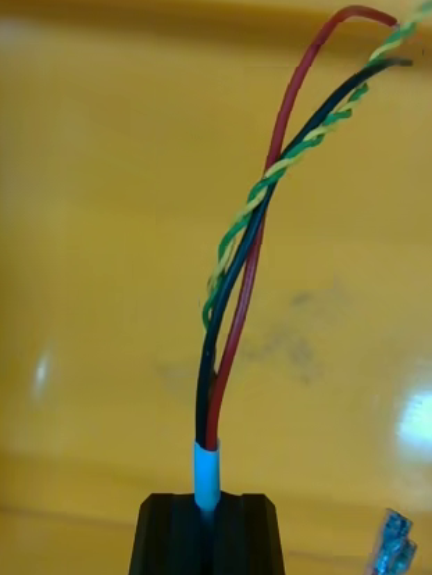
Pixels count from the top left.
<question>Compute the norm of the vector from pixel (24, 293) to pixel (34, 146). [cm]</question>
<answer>Approx. 7.0 centimetres</answer>
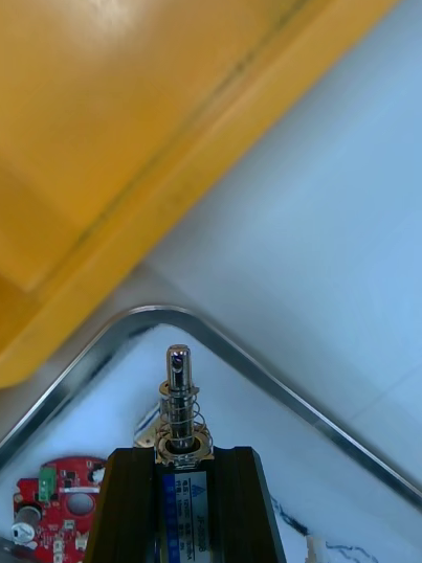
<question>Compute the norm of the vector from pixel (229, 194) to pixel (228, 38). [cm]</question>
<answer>Approx. 7.8 centimetres</answer>
